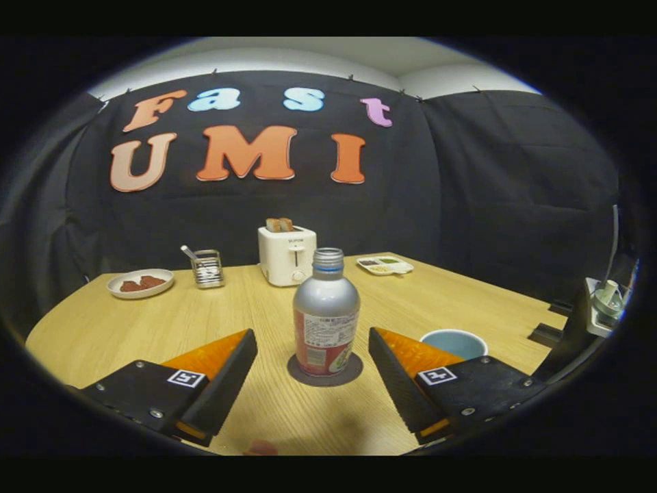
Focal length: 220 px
Along the camera's viewing axis, the light wood-grain table at (443, 301) is 0.426 m out.
The distance from the camera to the dark round coaster at (352, 373) comes out to 0.224 m.
The z-distance from the camera to the red-and-white printed label at (326, 316) is 0.185 m.
